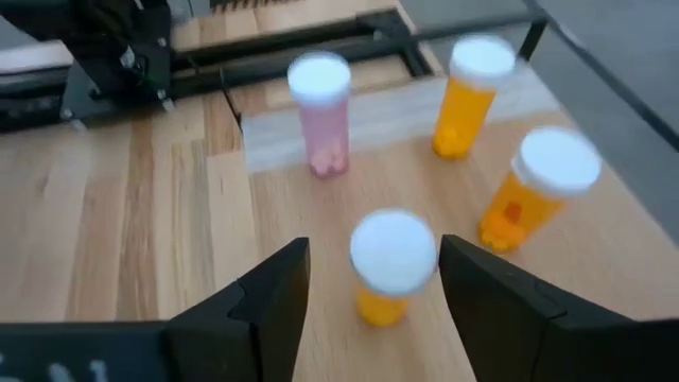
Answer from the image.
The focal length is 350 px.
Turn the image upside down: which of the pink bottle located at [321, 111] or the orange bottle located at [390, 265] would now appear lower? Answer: the pink bottle
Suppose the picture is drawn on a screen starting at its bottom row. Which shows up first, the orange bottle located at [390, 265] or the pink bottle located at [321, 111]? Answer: the orange bottle
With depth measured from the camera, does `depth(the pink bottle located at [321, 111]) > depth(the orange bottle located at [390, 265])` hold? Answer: yes
